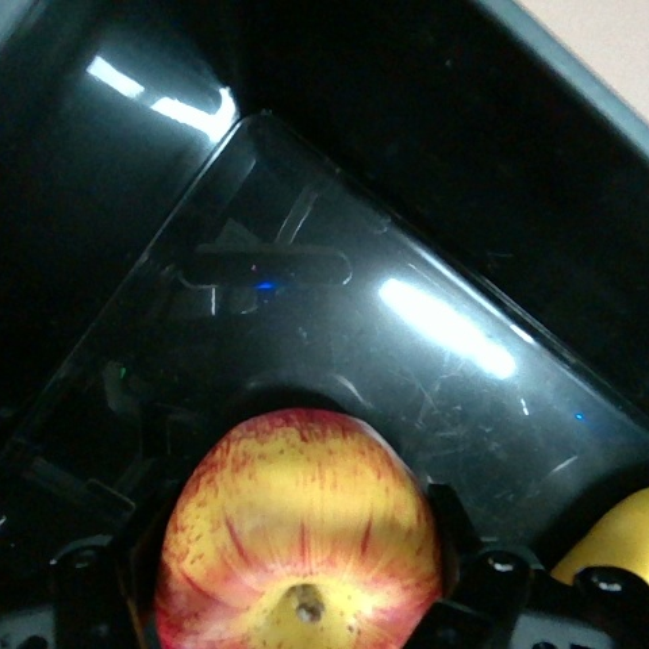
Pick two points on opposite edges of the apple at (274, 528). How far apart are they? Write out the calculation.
True size ≈ 6.6 cm
Opposite edges: (166, 528), (436, 528)
Apparent size = 436 - 166 = 270 px
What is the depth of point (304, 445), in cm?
13.0
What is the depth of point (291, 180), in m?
0.165
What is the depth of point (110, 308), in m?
0.163
